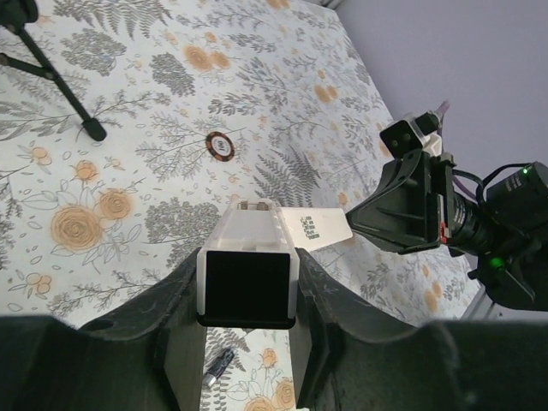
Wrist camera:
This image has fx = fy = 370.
From the viewpoint of this photo, pixel (104, 217) is 31.5 cm away.
Relative to the camera, pixel (319, 37) sits at a depth of 75.9 cm.
Looking at pixel (281, 160) and pixel (259, 27), the one further back is pixel (259, 27).
Of pixel (536, 263) and pixel (84, 180), the more remote from the camera is pixel (536, 263).
